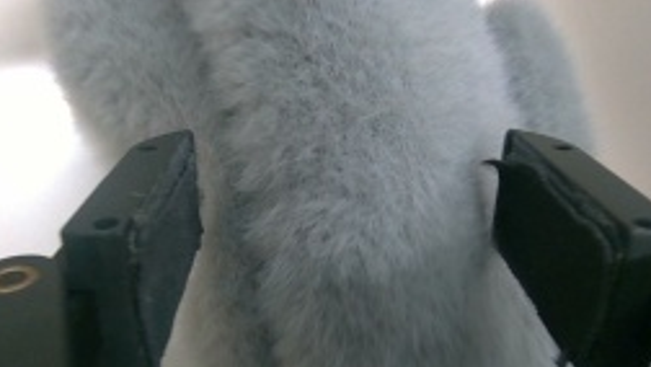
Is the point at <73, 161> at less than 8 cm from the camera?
no
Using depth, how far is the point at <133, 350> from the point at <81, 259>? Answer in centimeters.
1.5 cm
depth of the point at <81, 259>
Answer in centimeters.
7.2 cm
